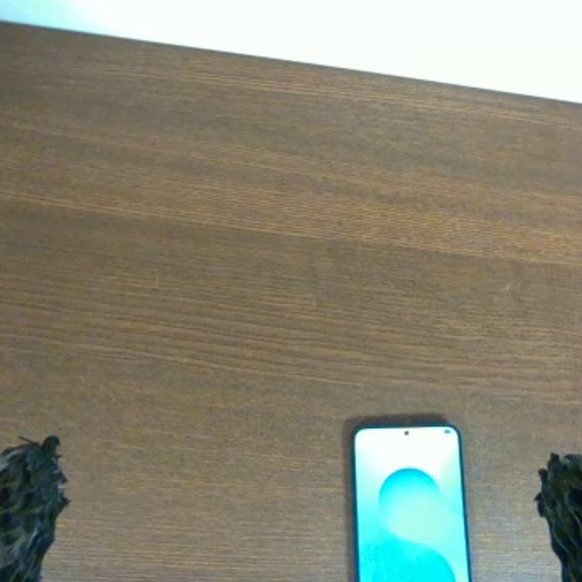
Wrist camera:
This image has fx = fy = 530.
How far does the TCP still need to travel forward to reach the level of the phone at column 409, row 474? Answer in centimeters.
19.1 cm
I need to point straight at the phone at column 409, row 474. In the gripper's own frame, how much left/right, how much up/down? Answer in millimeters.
right 66 mm and down 192 mm
